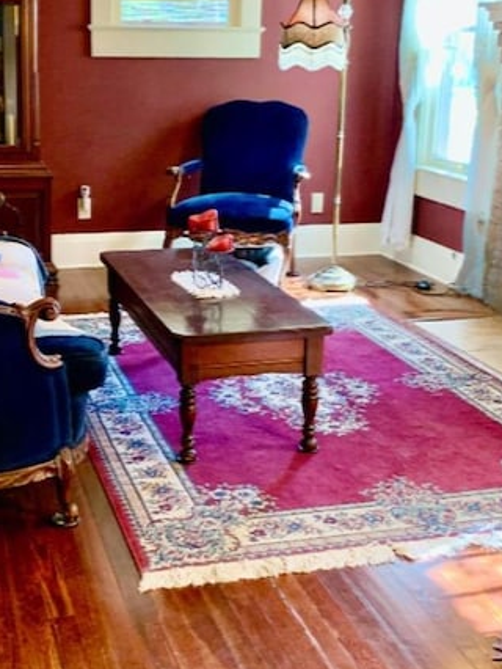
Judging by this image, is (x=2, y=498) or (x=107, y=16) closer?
(x=2, y=498)

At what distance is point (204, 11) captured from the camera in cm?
551

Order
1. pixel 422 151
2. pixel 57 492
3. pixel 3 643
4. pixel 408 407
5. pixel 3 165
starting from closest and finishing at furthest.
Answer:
1. pixel 3 643
2. pixel 57 492
3. pixel 408 407
4. pixel 3 165
5. pixel 422 151

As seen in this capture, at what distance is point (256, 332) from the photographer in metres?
3.04

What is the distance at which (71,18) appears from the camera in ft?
17.1

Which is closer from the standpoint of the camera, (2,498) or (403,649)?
(403,649)

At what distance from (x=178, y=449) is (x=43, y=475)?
629 mm

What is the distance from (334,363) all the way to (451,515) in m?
1.26

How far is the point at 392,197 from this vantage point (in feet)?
19.3

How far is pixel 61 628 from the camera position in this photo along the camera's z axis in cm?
229

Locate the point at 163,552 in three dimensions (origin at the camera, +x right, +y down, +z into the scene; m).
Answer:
(-0.23, 0.57, 2.61)

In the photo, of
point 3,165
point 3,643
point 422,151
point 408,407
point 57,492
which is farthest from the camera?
point 422,151

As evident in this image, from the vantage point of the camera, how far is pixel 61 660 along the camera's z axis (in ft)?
7.15

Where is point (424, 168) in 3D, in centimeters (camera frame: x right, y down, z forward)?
(99, -96, 573)

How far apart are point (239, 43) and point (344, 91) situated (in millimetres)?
764

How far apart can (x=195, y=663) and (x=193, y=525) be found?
60 cm

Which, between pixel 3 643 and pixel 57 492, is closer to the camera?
pixel 3 643

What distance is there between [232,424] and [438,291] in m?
2.17

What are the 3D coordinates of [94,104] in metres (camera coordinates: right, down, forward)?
(-0.87, -1.28, 5.37)

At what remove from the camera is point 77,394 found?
2.74 m

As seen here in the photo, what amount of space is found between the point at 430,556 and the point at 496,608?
25cm

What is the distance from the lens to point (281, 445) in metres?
3.30

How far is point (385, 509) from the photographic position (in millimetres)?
2912
